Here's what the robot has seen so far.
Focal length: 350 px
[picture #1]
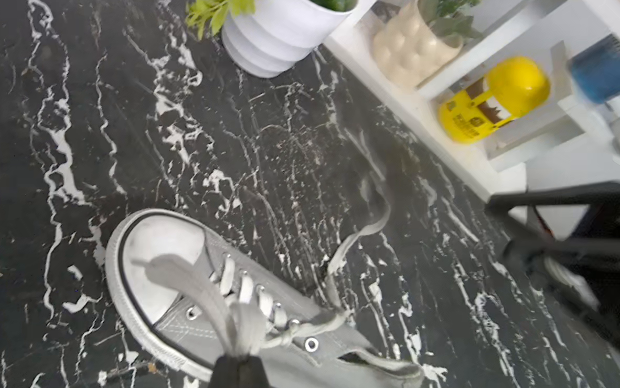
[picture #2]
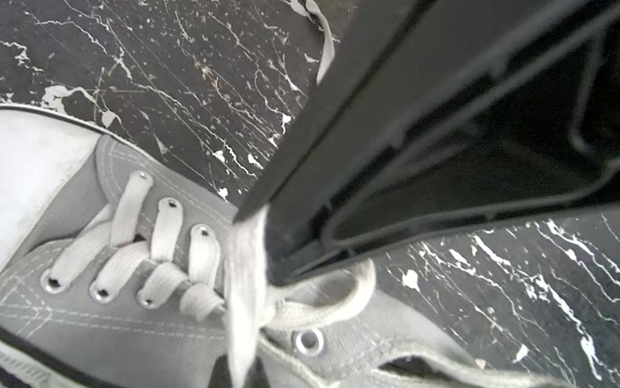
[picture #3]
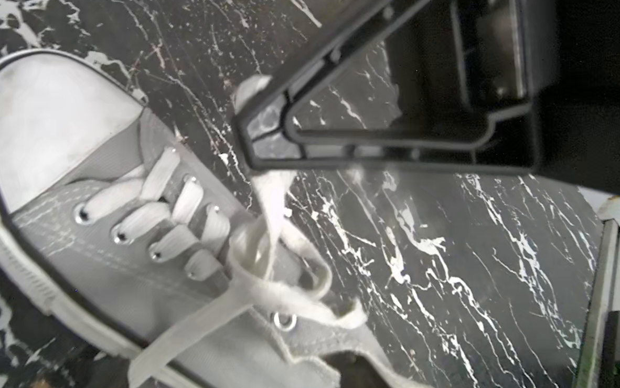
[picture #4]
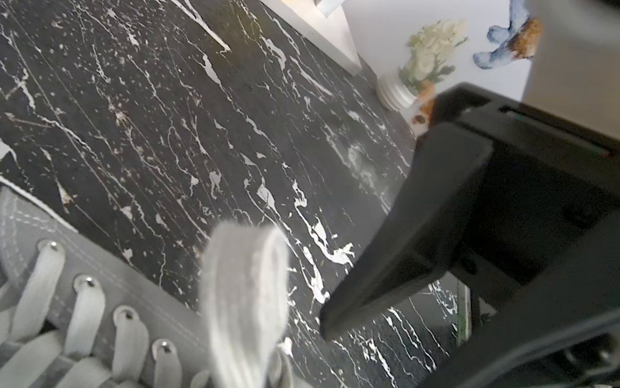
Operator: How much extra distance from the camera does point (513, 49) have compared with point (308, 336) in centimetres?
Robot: 35.7 cm
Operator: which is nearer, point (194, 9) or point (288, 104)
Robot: point (194, 9)
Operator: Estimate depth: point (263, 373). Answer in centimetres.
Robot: 7.8 cm
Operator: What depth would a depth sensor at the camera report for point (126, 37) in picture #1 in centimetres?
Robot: 31.6 cm
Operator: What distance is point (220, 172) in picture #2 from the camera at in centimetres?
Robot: 18.8 cm
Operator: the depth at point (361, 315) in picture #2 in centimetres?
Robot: 12.6 cm
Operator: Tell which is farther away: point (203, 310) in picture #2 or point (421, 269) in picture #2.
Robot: point (421, 269) in picture #2
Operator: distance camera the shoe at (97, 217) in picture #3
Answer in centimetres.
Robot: 12.2 cm
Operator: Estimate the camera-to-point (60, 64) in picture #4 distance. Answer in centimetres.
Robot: 17.2 cm
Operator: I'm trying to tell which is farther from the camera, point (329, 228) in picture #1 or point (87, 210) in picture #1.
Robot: point (329, 228) in picture #1
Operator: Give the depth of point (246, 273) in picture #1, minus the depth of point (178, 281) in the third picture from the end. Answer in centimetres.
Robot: 14.2 cm
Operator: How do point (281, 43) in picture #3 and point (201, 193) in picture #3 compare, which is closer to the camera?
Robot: point (201, 193) in picture #3
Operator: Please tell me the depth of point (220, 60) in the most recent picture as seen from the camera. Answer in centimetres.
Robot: 29.5 cm
